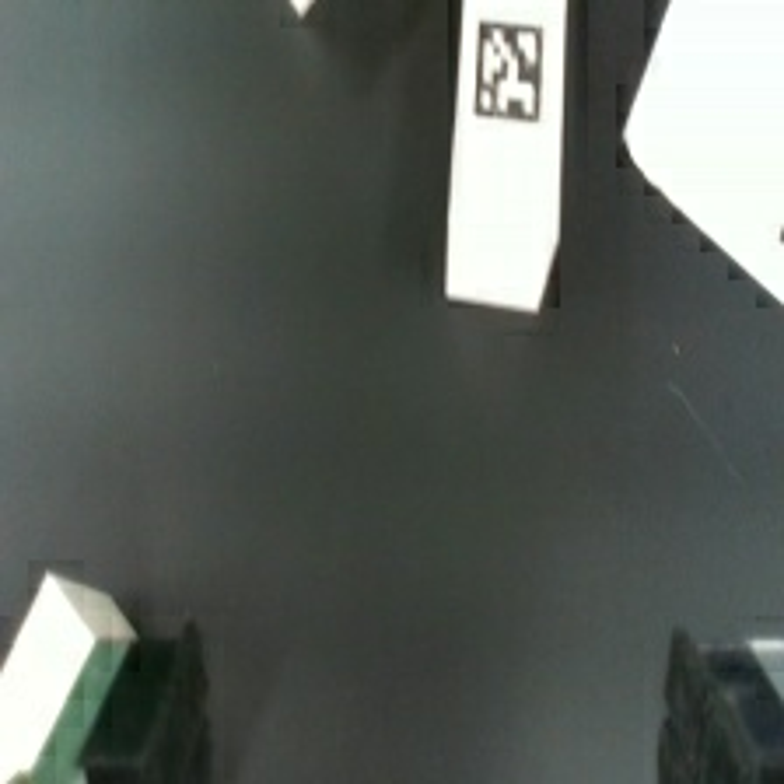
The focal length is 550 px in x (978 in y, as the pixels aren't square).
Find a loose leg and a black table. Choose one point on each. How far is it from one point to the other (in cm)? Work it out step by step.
Loose leg: pixel (509, 159), depth ≈ 16.1 cm
Black table: pixel (316, 456), depth ≈ 17.8 cm
Gap across the image ≈ 7.7 cm
Depth gap = 17.8 - 16.1 = 1.7 cm
Straight-line distance = √(gap across the image² + depth gap²) = √(7.7² + 1.7²) = 7.9 cm
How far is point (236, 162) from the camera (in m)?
0.20
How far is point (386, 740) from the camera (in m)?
0.16
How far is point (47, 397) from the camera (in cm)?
18.7
